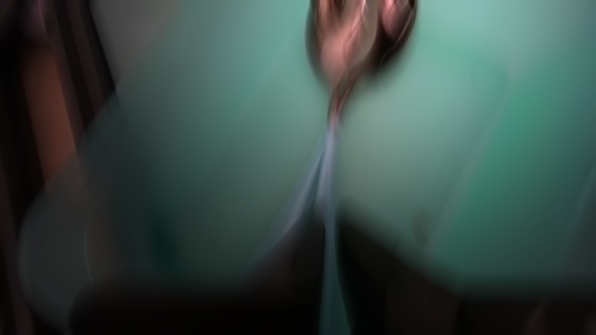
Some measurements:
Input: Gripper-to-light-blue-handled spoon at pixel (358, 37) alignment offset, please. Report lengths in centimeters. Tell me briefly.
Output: Shift 1.6 cm to the right and 6.5 cm up.
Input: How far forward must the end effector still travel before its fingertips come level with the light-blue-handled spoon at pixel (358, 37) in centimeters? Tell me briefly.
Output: 5.1 cm.
